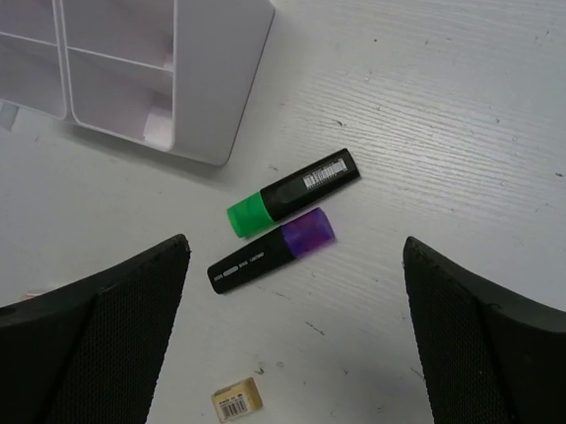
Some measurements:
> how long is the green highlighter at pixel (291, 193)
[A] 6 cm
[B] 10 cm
[B] 10 cm
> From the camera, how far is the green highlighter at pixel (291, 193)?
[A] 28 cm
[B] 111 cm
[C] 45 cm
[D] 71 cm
[A] 28 cm
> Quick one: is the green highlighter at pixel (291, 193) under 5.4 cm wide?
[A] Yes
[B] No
[A] Yes
